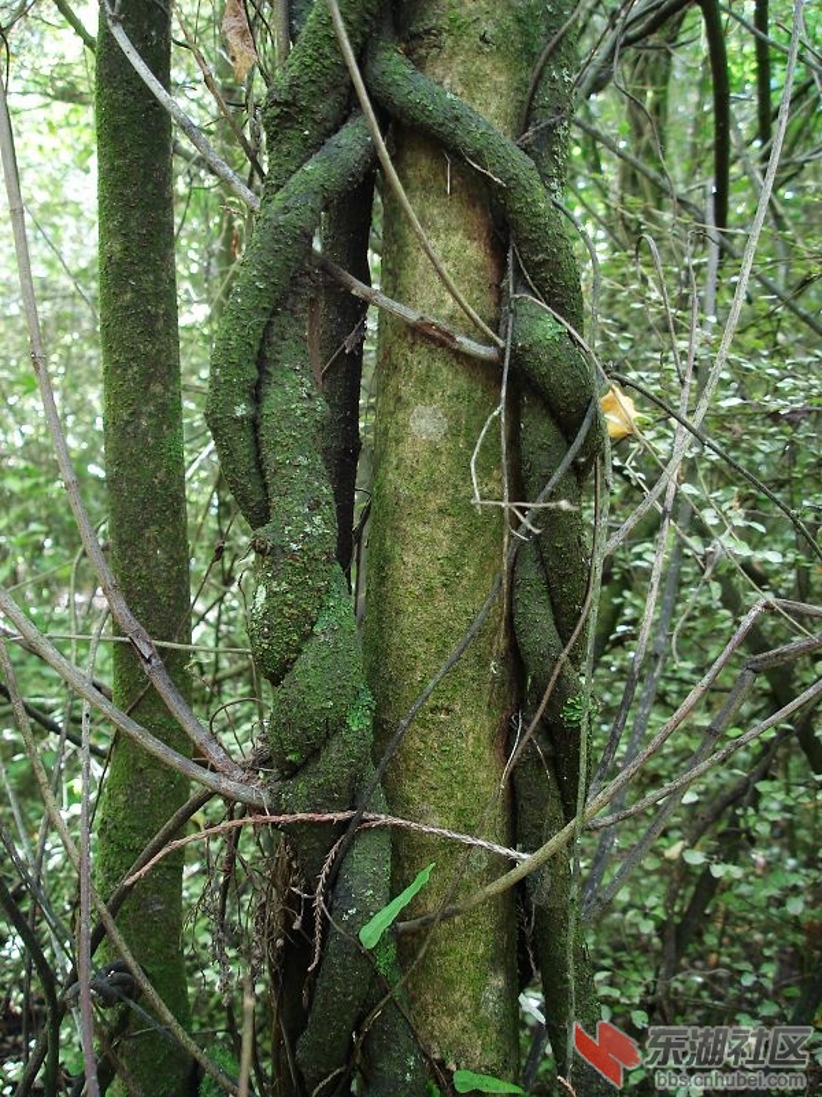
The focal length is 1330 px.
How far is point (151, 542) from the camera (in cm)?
150.5
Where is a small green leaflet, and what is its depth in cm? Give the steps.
Location: (392, 911)
Edge pixels: (362, 944), (433, 864)
Span in the image = sqrt((433 - 362)^2 + (944 - 864)^2) = 107 px
Real span ≈ 8.8 cm
Distance from the camera = focal length * real span / span in the image = 1330 * 8.8 / 107 = 109.4 cm
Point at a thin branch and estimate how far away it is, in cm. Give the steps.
Location: (324, 820)
Edge pixels: (123, 881), (526, 853)
Span in the image = sqrt((526 - 123)^2 + (881 - 853)^2) = 404 px
Real span ≈ 34.8 cm
Distance from the camera = focal length * real span / span in the image = 1330 * 34.8 / 404 = 114.6 cm
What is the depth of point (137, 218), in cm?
147.7
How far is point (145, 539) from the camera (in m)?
1.503
